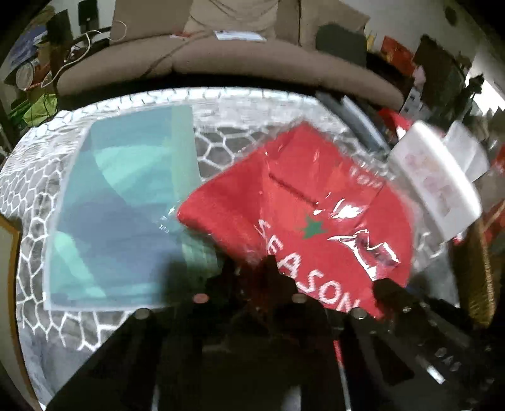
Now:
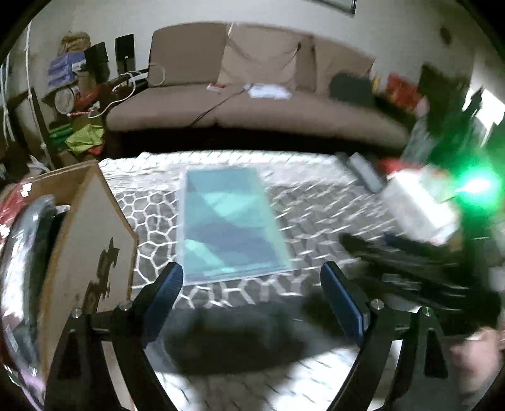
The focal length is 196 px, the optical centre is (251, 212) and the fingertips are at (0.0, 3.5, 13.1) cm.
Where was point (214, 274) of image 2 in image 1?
[79, 297]
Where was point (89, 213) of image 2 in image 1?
out of view
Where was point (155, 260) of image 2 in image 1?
[31, 264]
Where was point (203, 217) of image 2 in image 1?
[86, 189]
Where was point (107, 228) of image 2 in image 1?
out of view
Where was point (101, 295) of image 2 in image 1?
out of view
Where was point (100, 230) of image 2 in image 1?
out of view
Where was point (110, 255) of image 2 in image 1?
out of view
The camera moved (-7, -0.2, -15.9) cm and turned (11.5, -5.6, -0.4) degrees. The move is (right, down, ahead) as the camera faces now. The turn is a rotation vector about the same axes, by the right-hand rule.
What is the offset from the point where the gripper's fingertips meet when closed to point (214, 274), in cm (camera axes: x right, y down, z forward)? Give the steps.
In image 1: (79, 297)
Lens distortion: too large to triangulate
Estimated depth ≈ 25.5 cm
Right of the camera ≈ -5.1 cm
Down from the camera ≈ 8.5 cm
From the fingertips = (right, down, depth) - fingertips = (-5.1, 8.5, 25.5) - (0.0, 3.5, 13.1) = (-5.1, 5.0, 12.4) cm
Between the fingers? no
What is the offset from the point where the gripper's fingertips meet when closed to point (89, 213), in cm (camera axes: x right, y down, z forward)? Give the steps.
In image 1: out of view, so can't triangulate
Estimated depth ≈ 14.4 cm
Right of the camera ≈ -16.0 cm
Down from the camera ≈ 0.1 cm
From the fingertips = (right, down, depth) - fingertips = (-16.0, 0.1, 14.4) - (0.0, 3.5, 13.1) = (-16.0, -3.4, 1.3) cm
Between the fingers? no
